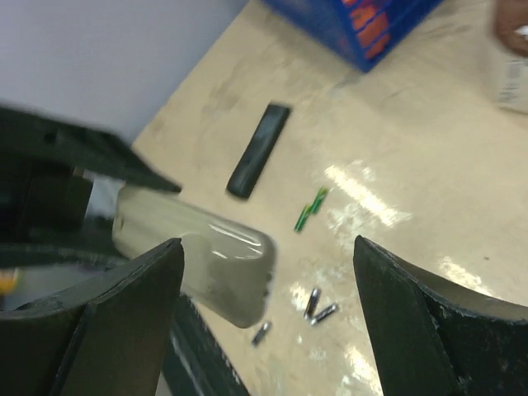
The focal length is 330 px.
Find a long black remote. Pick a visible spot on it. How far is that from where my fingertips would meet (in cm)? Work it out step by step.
Where the fingertips would meet: pixel (267, 242), depth: about 14.9 cm
Long black remote: pixel (246, 173), depth: about 55.0 cm
Ahead = object depth - fingertip depth = 55.0 - 14.9 = 40.1 cm
Right of the fingertips: about -4.0 cm
Down from the fingertips: about -6.7 cm
Straight-line distance = sqrt(ahead^2 + right^2 + down^2) = sqrt(40.1^2 + (-4.0)^2 + (-6.7)^2) = 40.9 cm
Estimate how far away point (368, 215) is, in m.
0.453
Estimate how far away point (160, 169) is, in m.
0.686
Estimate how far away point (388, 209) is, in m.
0.443
